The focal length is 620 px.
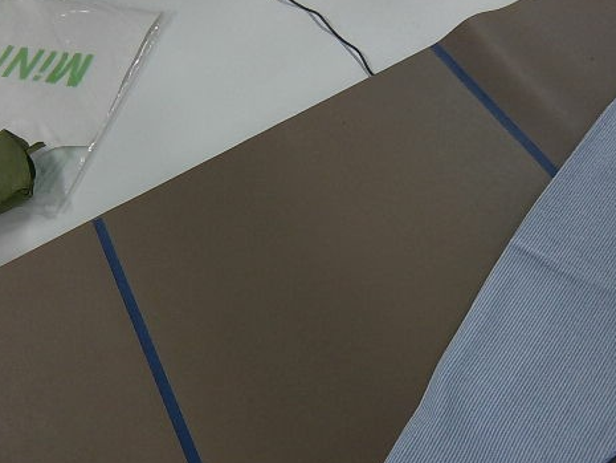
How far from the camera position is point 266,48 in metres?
0.872

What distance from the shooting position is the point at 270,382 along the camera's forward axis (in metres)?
0.513

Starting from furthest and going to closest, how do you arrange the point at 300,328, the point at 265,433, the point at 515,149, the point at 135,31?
the point at 135,31
the point at 515,149
the point at 300,328
the point at 265,433

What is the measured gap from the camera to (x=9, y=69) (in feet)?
3.053

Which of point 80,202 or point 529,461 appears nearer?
point 529,461

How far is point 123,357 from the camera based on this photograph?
550 mm

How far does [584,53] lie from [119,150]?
0.568 m

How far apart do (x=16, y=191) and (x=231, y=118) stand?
27.1cm

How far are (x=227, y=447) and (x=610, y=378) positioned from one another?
1.009 feet

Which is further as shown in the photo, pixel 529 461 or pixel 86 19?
pixel 86 19

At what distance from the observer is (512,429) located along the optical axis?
1.495 ft

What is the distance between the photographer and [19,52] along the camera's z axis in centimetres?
94.6

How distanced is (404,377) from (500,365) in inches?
3.05

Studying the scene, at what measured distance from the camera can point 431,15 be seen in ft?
2.789

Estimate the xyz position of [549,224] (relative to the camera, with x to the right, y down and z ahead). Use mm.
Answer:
(213, -6, 534)

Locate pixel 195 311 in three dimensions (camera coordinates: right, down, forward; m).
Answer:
(-0.101, 0.072, 0.562)

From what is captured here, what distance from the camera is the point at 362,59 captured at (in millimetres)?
830

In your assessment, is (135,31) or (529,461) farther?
(135,31)

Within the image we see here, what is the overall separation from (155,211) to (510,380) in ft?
1.221

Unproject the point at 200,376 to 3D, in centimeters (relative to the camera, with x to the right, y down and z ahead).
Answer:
(-9.1, 12.3, 52.8)

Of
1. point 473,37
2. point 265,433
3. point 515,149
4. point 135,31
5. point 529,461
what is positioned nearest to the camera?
point 529,461

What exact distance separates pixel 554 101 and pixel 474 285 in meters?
0.220

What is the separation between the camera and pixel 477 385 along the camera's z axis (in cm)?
47.9
